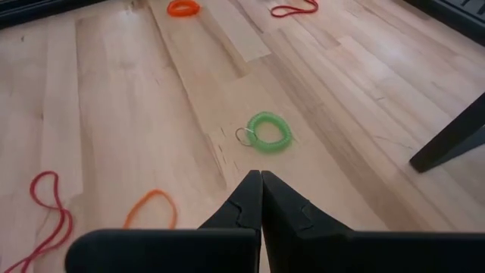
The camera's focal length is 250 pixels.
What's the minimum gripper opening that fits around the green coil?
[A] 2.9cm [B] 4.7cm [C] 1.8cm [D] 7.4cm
[B] 4.7cm
